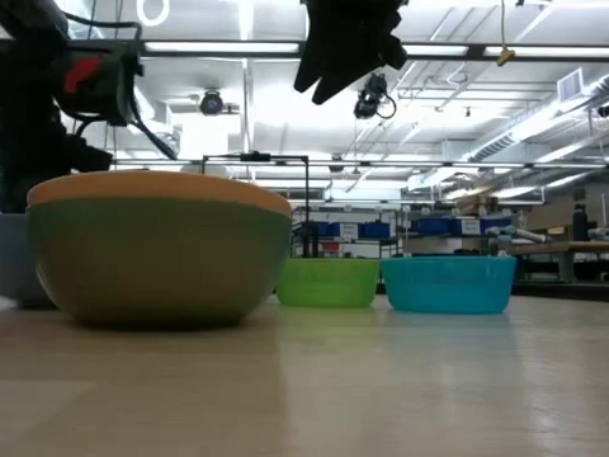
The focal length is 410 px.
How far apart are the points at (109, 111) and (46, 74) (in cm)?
6.7
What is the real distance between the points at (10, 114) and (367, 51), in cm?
34.3
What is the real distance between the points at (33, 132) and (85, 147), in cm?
5.4
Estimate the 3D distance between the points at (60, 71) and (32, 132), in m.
0.064
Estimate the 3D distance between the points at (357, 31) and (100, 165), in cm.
29.2
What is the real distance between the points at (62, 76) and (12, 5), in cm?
7.4
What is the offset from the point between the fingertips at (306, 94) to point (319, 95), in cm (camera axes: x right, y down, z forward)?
1.4, -0.2, 1.1
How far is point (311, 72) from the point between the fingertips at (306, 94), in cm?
3.2
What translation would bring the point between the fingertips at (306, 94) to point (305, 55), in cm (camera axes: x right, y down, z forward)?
-0.5, -2.7, -3.0
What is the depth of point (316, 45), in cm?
37.8
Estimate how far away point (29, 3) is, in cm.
36.7
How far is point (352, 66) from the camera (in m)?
0.414
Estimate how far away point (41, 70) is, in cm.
38.5
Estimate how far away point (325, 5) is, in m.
0.350
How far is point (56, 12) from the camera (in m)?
0.403
